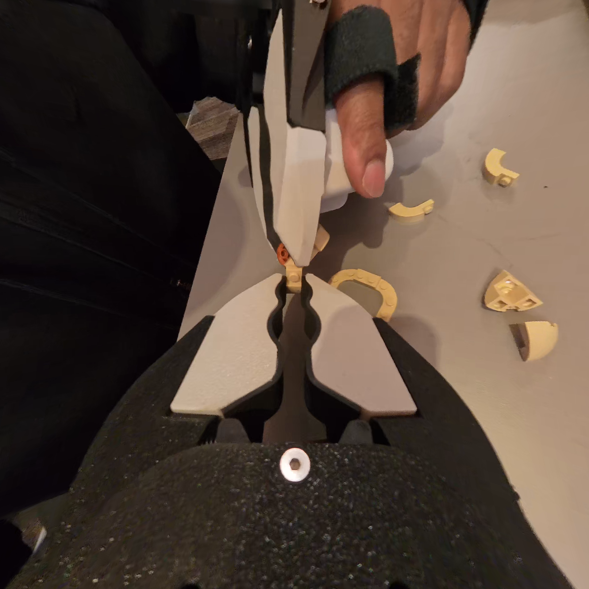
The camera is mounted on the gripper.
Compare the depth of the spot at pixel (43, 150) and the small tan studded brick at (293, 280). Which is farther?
spot at pixel (43, 150)
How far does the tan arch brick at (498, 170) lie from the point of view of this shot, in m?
0.15
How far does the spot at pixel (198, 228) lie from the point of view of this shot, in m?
0.27
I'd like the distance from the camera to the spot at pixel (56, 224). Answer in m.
0.16
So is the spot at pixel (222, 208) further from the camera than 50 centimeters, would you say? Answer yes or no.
No.
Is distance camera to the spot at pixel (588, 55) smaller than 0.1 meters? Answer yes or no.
No.
